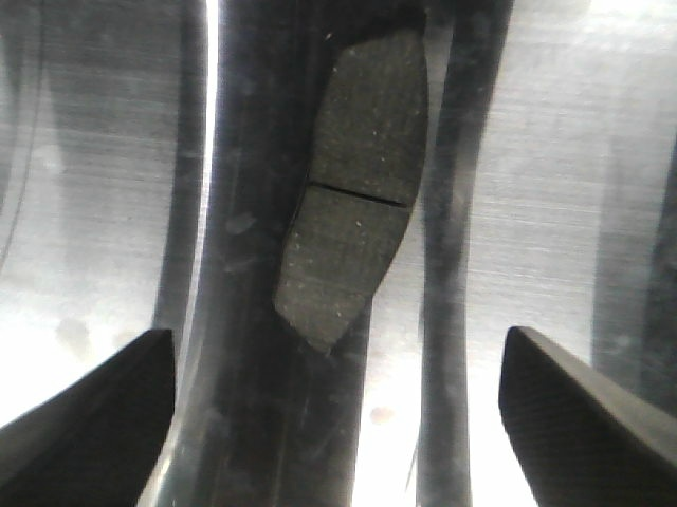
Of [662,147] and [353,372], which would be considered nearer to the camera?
[662,147]

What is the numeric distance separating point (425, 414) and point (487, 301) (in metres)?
0.051

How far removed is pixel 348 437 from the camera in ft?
0.680

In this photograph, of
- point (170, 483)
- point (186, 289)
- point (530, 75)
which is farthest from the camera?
point (170, 483)

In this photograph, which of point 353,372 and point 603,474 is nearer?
point 603,474

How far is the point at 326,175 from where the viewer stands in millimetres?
170

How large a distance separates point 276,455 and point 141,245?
0.327 ft

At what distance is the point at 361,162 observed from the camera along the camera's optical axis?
166 mm

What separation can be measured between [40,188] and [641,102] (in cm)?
20.4

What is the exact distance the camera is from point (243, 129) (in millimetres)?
177

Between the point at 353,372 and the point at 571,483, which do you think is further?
the point at 353,372

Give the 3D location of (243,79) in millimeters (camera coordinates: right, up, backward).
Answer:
(-31, 52, -173)

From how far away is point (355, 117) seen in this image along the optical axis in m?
0.164

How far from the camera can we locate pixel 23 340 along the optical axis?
0.673 ft

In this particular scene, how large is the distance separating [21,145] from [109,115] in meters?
0.034

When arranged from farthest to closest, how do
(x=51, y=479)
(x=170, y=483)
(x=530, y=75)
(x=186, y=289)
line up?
(x=170, y=483) > (x=186, y=289) > (x=530, y=75) > (x=51, y=479)

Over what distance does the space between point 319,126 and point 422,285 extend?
67 millimetres

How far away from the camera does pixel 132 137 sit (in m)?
0.180

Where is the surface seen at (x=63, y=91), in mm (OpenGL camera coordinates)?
(-93, 49, -178)

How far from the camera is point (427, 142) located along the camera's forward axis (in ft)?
0.559

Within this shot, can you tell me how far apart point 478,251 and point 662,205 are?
0.201 feet

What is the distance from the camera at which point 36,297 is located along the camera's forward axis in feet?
0.651

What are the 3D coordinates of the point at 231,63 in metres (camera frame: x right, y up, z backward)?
(-0.035, 0.057, -0.172)
